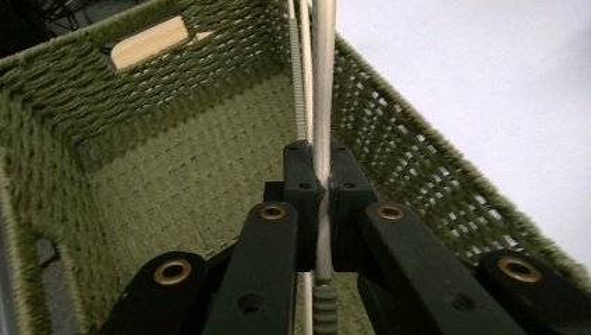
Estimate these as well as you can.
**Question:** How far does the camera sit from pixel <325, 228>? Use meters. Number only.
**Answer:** 0.090

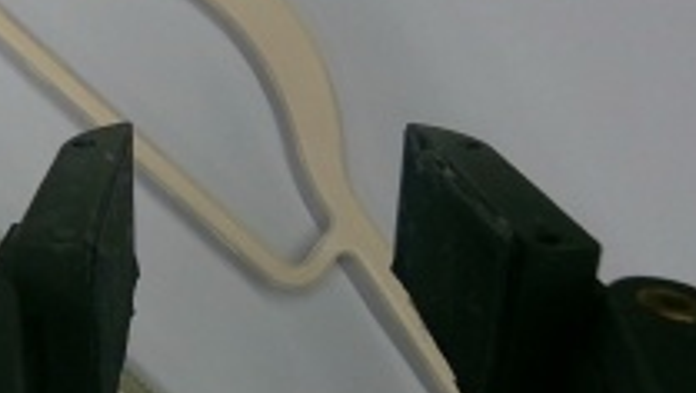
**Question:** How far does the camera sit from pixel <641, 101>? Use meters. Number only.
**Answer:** 0.268

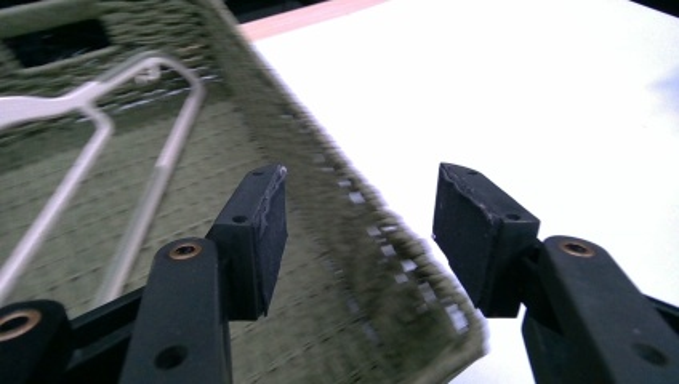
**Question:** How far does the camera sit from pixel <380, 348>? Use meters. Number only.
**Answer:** 0.219

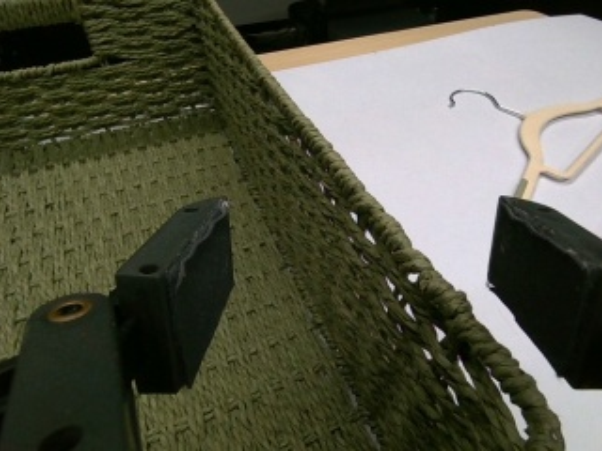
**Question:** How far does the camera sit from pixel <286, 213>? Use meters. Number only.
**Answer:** 0.233

